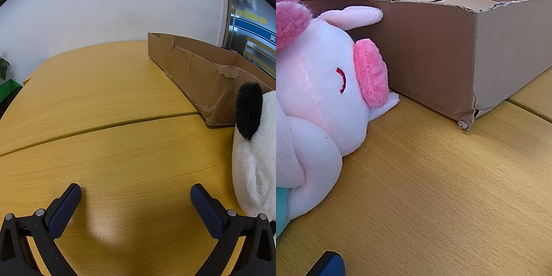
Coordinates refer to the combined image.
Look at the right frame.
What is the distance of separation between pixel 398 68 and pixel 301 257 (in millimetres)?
140

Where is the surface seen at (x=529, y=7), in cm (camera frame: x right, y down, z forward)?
(6.9, -8.8, 13.4)

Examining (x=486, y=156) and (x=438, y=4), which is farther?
(x=486, y=156)

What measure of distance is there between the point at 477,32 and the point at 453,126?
0.07 metres

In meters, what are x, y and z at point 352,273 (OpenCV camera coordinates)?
(-0.031, 0.062, 0.104)

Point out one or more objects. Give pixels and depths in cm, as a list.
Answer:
- cardboard box (488, 33): 12.3 cm

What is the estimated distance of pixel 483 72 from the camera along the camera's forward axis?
14.0 cm

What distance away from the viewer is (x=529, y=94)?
0.19 metres

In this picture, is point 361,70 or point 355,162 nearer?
point 361,70

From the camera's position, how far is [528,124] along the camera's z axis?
0.16 m

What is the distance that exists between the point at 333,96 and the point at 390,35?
7.3 cm

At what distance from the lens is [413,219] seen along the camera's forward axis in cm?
12.2

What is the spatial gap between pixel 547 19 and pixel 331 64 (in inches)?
6.21

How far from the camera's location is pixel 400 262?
0.11m

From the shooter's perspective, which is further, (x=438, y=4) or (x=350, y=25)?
(x=350, y=25)

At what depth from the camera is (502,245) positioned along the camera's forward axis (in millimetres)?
106

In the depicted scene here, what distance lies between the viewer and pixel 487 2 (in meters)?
0.40

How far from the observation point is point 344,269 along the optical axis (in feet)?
0.34
